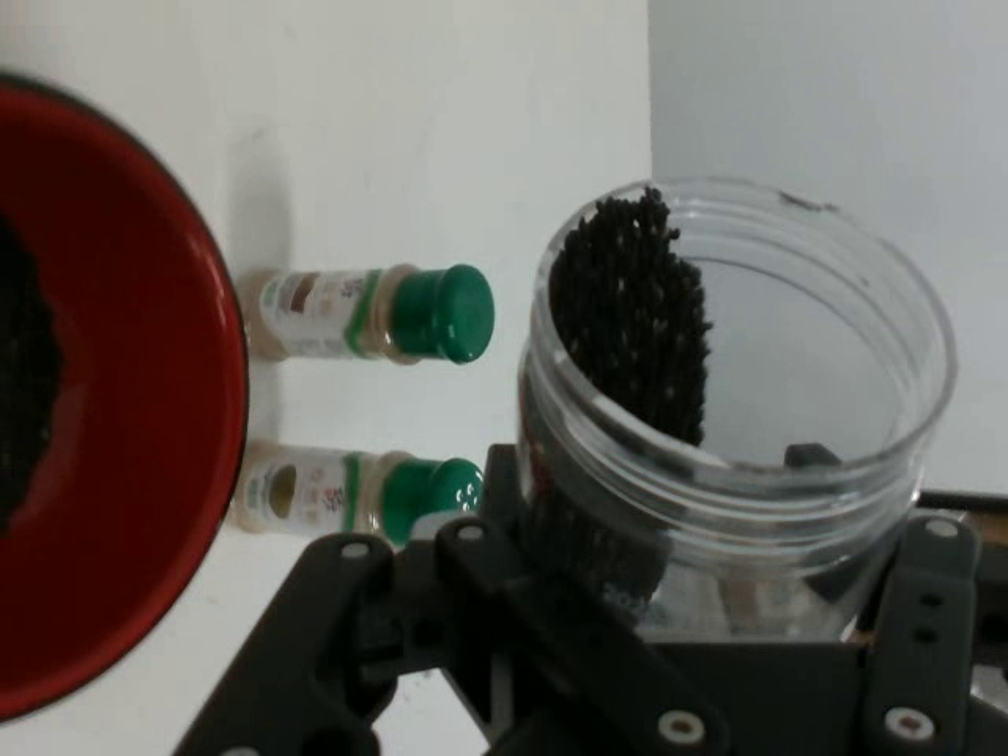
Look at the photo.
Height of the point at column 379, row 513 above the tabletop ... 77 mm
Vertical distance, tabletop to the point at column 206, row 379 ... 52 mm
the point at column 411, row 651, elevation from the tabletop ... 201 mm
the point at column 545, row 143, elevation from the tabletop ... 0 mm
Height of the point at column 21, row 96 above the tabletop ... 63 mm
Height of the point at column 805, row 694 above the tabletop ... 257 mm
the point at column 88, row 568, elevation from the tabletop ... 39 mm
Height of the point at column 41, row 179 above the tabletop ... 39 mm
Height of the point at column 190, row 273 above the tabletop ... 55 mm
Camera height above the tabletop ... 277 mm
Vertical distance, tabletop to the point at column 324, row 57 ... 0 mm
